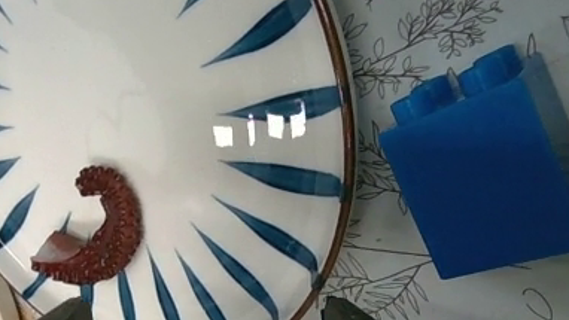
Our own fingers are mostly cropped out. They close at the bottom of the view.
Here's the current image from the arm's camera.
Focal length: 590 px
Please estimate the fingertips' distance from the blue block seen at x=487, y=164.
approximately 7.4cm
how far do I still have to push forward to be even with the plate seen at x=130, y=23
approximately 9.6cm
Would the tool's pointing direction hit within 1.6cm of the plate seen at x=130, y=23? Yes or no?
no
